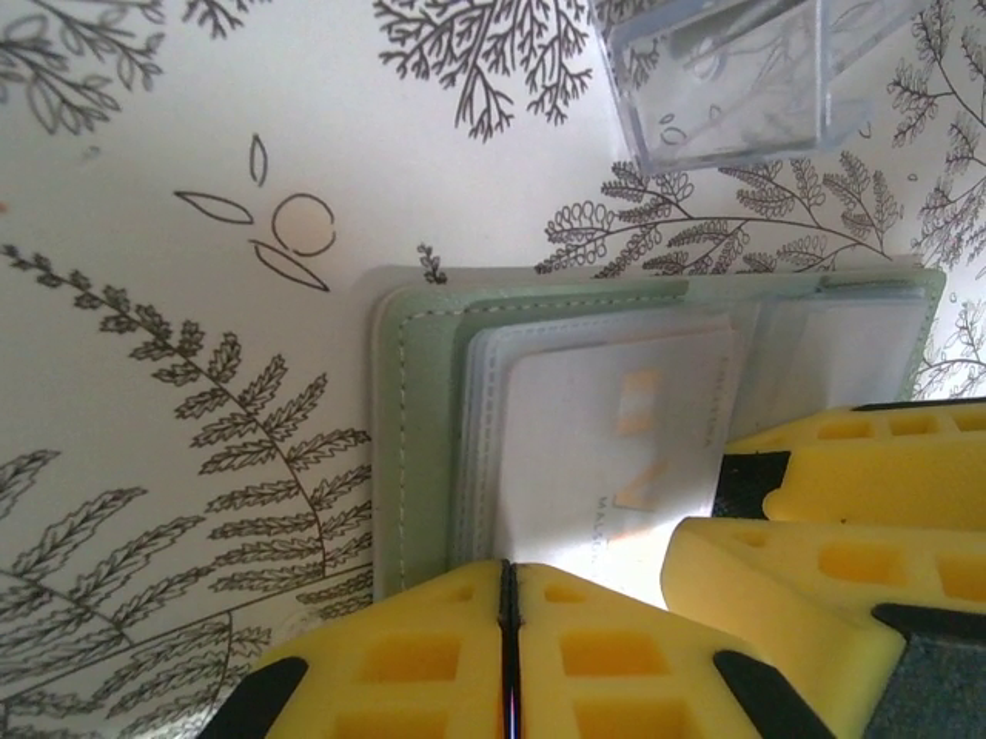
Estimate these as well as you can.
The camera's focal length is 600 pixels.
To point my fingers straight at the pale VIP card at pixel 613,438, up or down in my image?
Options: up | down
up
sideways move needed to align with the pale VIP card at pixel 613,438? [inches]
Right: 0.7 inches
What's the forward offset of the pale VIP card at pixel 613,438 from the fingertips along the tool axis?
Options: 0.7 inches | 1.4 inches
0.7 inches
